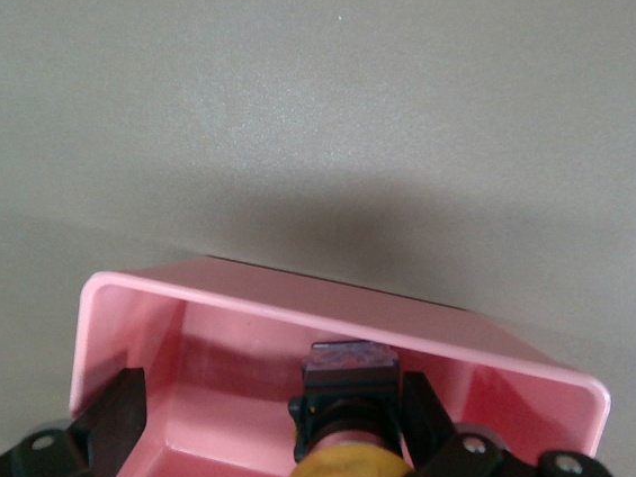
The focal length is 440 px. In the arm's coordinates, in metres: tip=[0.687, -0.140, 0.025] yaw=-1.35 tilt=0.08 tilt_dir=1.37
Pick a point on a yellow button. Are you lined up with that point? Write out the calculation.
Yellow button: pixel (347, 470)
Spot straight below the gripper: (285, 355)
Offset right in the picture ≈ 0.025 m
Offset up in the picture ≈ 0.002 m
Picture right, in the arm's axes = (cos(yaw), sin(yaw)) = (cos(-1.35), sin(-1.35)) = (0.219, -0.976)
Picture up, in the arm's axes = (-sin(yaw), cos(yaw)) = (0.976, 0.219)
Move = offset right × picture right + offset up × picture up = 0.025 × (0.219, -0.976) + 0.002 × (0.976, 0.219) = (0.007, -0.024) m
Target = tip + move = (0.687, -0.140) + (0.007, -0.024) = (0.694, -0.164) m
Distance to move = √(0.007² + (-0.024)²) = 0.025 m
Lined up (within 0.02 m)? 0.025 ≥ 0.02, so no
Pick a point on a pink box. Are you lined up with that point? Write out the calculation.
Pink box: pixel (123, 296)
Spot straight below the gripper: (285, 355)
Offset right in the picture ≈ -0.042 m
Offset up in the picture ≈ 0.040 m
Picture right, in the arm's axes = (cos(yaw), sin(yaw)) = (cos(-1.35), sin(-1.35)) = (0.219, -0.976)
Picture up, in the arm's axes = (-sin(yaw), cos(yaw)) = (0.976, 0.219)
Move = offset right × picture right + offset up × picture up = -0.042 × (0.219, -0.976) + 0.040 × (0.976, 0.219) = (0.030, 0.050) m
Target = tip + move = (0.687, -0.140) + (0.030, 0.050) = (0.717, -0.090) m
Distance to move = √(0.030² + 0.050²) = 0.058 m
Lined up (within 0.02 m)? 0.058 ≥ 0.02, so no
